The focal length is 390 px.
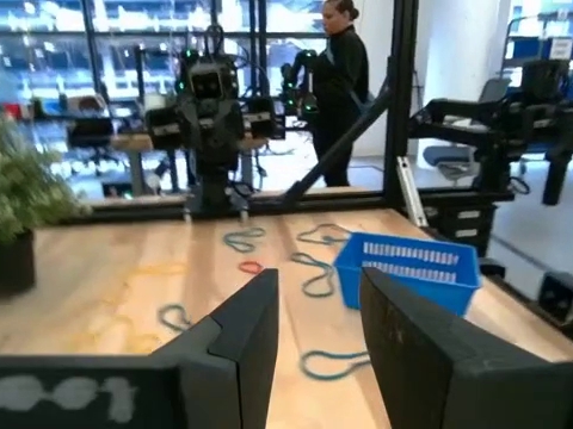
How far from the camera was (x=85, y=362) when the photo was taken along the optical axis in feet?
0.117

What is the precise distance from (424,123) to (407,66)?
0.647 feet

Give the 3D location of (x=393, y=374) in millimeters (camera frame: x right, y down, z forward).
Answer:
(23, 34, 81)

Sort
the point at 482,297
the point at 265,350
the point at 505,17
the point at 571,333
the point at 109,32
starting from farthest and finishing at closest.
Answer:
the point at 109,32 → the point at 505,17 → the point at 482,297 → the point at 571,333 → the point at 265,350

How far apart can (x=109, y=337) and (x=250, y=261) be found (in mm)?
227

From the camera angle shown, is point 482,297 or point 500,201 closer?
point 482,297

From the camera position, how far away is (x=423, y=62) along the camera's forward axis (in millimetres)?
3759

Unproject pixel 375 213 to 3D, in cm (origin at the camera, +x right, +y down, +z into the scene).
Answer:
(18.0, -0.1, 78.1)

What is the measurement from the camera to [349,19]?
2.361 meters

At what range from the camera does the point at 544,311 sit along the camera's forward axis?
415 mm

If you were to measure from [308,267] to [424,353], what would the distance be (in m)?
0.488

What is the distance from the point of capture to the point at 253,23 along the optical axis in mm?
3996

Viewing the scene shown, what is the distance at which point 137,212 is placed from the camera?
76.3 cm

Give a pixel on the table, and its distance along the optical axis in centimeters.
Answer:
[285, 250], 60.9 centimeters

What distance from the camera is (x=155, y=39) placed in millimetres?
3927

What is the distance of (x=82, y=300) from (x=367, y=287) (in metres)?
0.471

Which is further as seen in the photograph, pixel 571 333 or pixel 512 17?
pixel 512 17

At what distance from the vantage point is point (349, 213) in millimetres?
782
